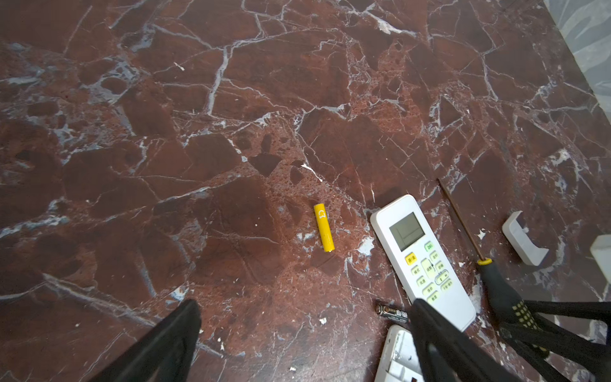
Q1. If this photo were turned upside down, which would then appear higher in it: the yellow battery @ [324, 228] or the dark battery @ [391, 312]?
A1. the dark battery

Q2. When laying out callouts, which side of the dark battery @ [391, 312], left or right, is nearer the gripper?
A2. left

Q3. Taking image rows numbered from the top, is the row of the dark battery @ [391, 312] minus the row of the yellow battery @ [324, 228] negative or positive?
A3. positive

